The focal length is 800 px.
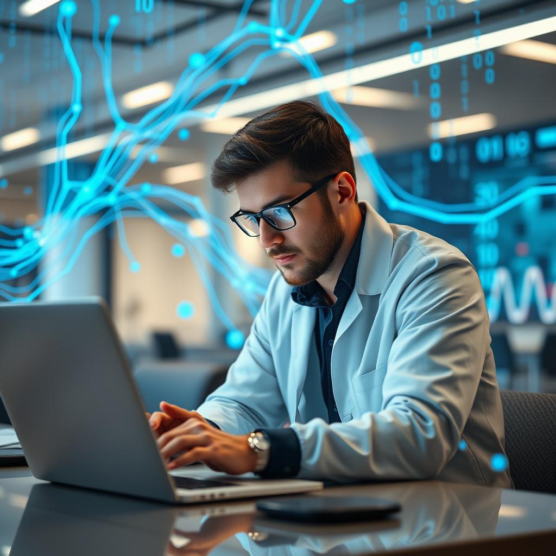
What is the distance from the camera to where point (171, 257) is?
4004mm

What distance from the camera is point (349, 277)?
5.28 feet

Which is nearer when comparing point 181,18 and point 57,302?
point 57,302

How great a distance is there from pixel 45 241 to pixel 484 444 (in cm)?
319

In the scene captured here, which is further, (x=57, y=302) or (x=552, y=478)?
(x=552, y=478)

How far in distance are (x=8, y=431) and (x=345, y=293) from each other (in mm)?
813

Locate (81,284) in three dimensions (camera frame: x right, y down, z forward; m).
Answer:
(-1.03, 0.04, 4.21)

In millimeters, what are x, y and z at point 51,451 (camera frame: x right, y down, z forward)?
(-325, 249, 1156)

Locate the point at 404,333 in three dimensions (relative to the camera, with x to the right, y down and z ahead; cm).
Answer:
(21, 9, 134)

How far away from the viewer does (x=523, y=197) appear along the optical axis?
106 inches

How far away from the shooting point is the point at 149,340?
416cm

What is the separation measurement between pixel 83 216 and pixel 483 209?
7.11ft

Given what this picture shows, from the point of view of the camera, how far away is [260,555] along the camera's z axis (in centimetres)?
74

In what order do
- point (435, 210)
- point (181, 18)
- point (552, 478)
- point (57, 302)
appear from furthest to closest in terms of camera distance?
point (181, 18) > point (435, 210) > point (552, 478) > point (57, 302)

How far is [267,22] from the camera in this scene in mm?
3498

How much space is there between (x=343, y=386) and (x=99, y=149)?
288cm

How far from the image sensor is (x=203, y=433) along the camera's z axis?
108 cm

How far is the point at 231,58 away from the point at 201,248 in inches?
35.8

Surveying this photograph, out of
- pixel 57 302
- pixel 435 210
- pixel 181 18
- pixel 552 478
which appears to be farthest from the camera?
pixel 181 18

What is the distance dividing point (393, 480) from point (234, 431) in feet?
1.61

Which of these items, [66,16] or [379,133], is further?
[66,16]

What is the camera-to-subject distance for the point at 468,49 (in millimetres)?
2717

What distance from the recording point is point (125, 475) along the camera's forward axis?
1.03 meters
